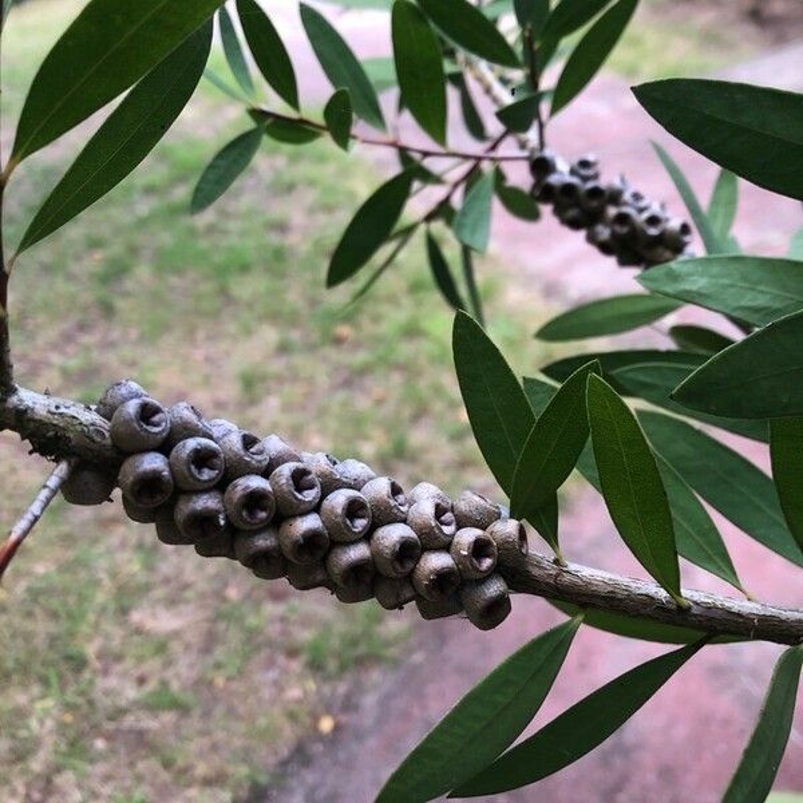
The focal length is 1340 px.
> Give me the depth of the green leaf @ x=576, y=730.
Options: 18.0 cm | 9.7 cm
18.0 cm
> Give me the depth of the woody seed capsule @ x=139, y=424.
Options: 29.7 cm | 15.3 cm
15.3 cm
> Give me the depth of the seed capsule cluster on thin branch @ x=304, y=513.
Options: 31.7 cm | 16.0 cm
16.0 cm
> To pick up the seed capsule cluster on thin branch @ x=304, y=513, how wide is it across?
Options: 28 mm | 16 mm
16 mm
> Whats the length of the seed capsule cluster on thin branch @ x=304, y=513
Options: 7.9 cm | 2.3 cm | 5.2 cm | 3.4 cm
5.2 cm
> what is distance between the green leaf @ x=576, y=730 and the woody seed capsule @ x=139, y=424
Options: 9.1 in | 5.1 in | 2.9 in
2.9 in
